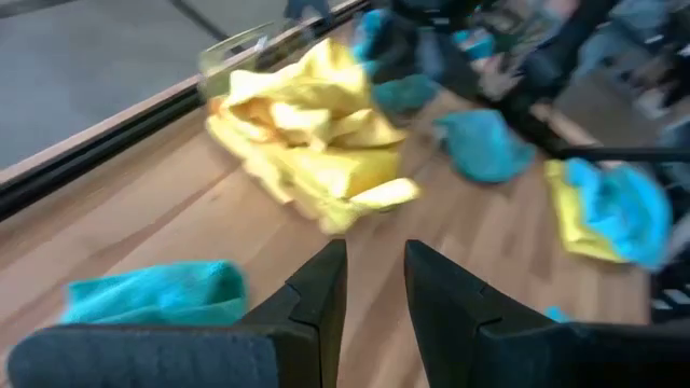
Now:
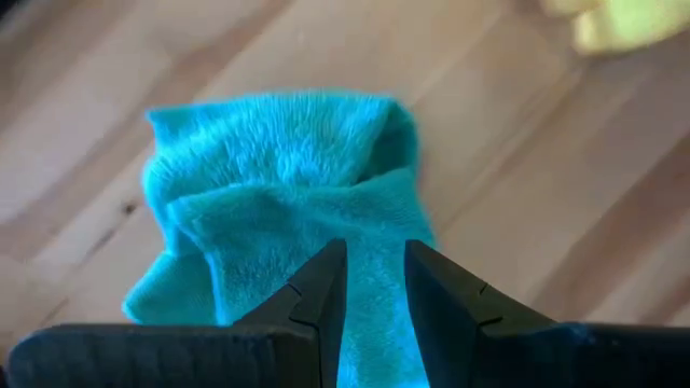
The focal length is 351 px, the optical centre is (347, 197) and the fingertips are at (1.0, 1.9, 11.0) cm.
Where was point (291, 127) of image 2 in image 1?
[168, 280]
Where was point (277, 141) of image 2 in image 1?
[159, 288]
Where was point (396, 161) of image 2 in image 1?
[233, 294]
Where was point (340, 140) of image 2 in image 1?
[196, 283]
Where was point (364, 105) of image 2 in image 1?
[211, 265]
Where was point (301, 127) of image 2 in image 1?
[174, 279]
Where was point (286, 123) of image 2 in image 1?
[165, 278]
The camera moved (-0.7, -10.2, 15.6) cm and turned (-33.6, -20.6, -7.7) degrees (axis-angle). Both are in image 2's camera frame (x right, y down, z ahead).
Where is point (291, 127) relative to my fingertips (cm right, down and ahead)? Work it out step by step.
Match in image 1: (168, 280)
Lens distortion: small
Corrected for the turn = (168, 280) rotated by (33.6, 20.6, 7.7) degrees = (310, 52)
Shift in y = 52 - 127 = -75 px
Pixels from centre = 52 - 197 = -145 px
Depth = (focal length * move down - pixels from centre * move ahead) / shift = (351 * (-10.2) - (-145) * 15.6) / (-75) = (-3580.2 - (-2262)) / (-75) = -1318.2 / (-75) = 17.6 cm
Right of the camera = (x - centre x) * depth / focal length = (291 - 347) * 17.6 / 351 = -2.8 cm
Down from the camera = (y - centre y) * depth / focal length = (127 - 197) * 17.6 / 351 = -3.5 cm
From the fingertips = (right, down, depth) - fingertips = (-2.8, -3.5, 17.6) - (1.0, 1.9, 11.0) = (-3.8, -5.4, 6.6) cm
Would the fingertips close on that exact spot? no
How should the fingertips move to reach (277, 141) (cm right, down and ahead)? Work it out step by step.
Match in image 1: (159, 288)
Lens distortion: small
Corrected for the turn = (159, 288) rotated by (33.6, 20.6, 7.7) degrees = (303, 59)
Shift in y = 59 - 141 = -82 px
Pixels from centre = 59 - 197 = -138 px
Depth = (focal length * move down - pixels from centre * move ahead) / shift = (351 * (-10.2) - (-138) * 15.6) / (-82) = (-3580.2 - (-2152.8)) / (-82) = -1427.4 / (-82) = 17.4 cm
Right of the camera = (x - centre x) * depth / focal length = (277 - 347) * 17.4 / 351 = -3.5 cm
Down from the camera = (y - centre y) * depth / focal length = (141 - 197) * 17.4 / 351 = -2.8 cm
From the fingertips = (right, down, depth) - fingertips = (-3.5, -2.8, 17.4) - (1.0, 1.9, 11.0) = (-4.5, -4.7, 6.4) cm
Would the fingertips close on that exact spot? no
